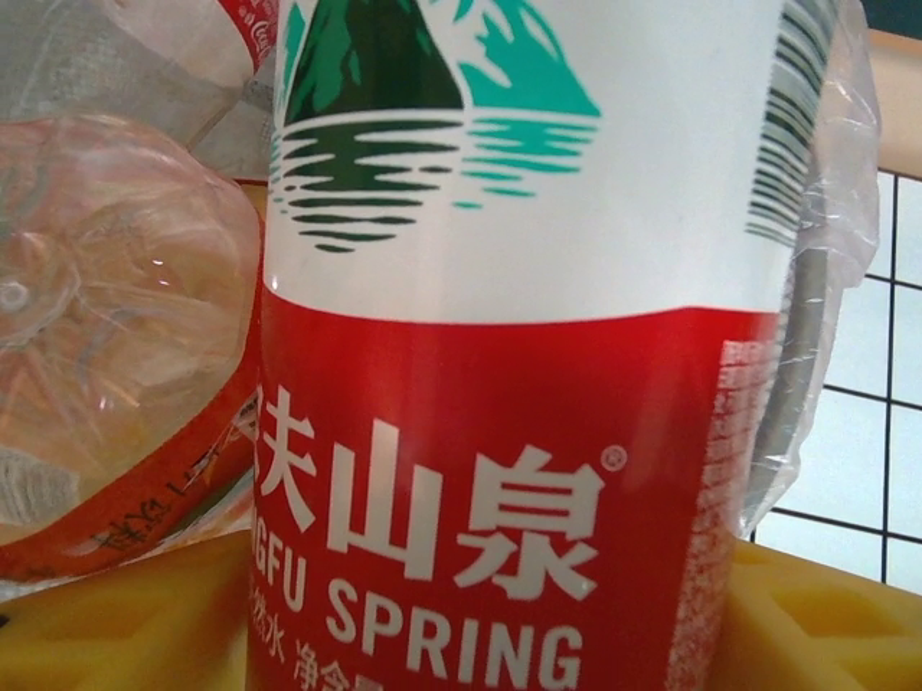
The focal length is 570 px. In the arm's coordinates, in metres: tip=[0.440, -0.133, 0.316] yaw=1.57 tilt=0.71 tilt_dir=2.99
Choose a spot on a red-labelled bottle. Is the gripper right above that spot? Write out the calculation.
Red-labelled bottle: at (490, 477)
Where the gripper would land: (466, 556)
Offset right in the image: about -0.003 m
Offset up in the image: about 0.012 m
Image right, in the arm's axes = (cos(yaw), sin(yaw)) = (cos(1.57), sin(1.57)) = (0.001, 1.000)
Image up, in the arm's axes = (-sin(yaw), cos(yaw)) = (-1.000, 0.001)
Move = offset right * image right + offset up * image up = -0.003 * (0.001, 1.000) + 0.012 * (-1.000, 0.001) = (-0.012, -0.003) m
Target = tip + move = (0.440, -0.133) + (-0.012, -0.003) = (0.428, -0.136) m
Distance to move = sqrt((-0.012)^2 + (-0.003)^2) = 0.012 m
Lined up (within 0.02 m)? 0.012 < 0.02, so yes
